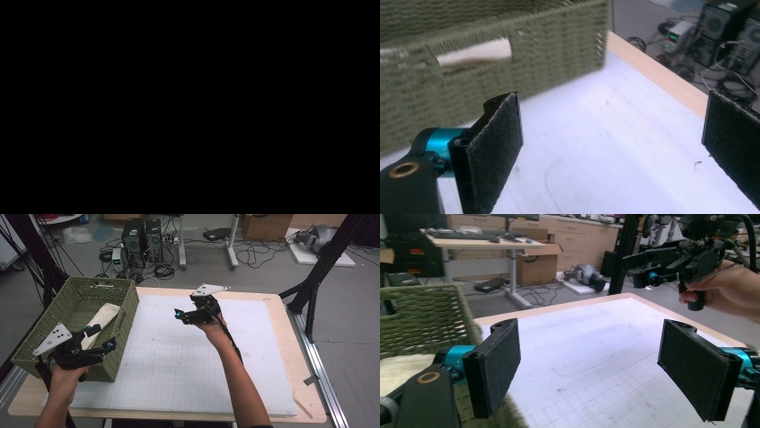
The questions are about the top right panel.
I need to know if pixel <559, 11> is closer than 13 centimetres to the camera. (Y/N) -> N.
I need to know if pixel <432, 163> is closer than 3.8 centimetres to the camera. (Y/N) -> N.
I need to know if pixel <729, 142> is closer than 4 centimetres to the camera. (Y/N) -> N.
I need to know if the basket seen at <458, 46> is closer than 70 centimetres to the camera. (Y/N) -> Y.
I need to know if pixel <688, 202> is closer than 10 centimetres to the camera. (Y/N) -> N.
